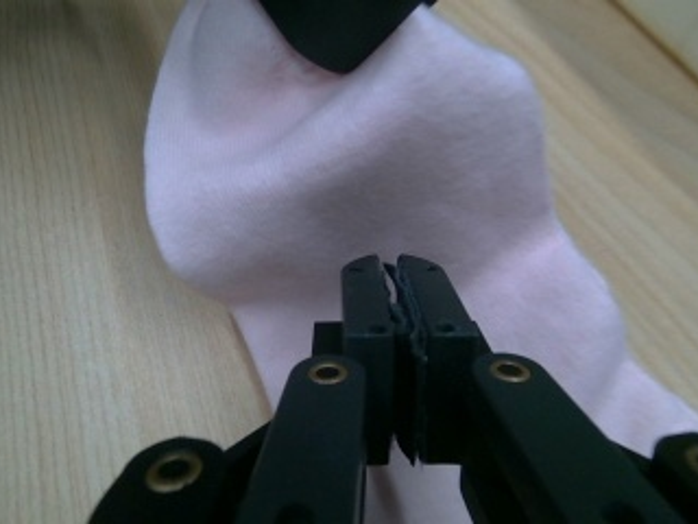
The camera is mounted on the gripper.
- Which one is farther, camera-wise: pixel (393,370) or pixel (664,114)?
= pixel (664,114)
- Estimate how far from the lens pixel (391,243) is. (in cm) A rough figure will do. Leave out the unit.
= 11
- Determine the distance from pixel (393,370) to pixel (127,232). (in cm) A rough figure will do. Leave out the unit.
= 10
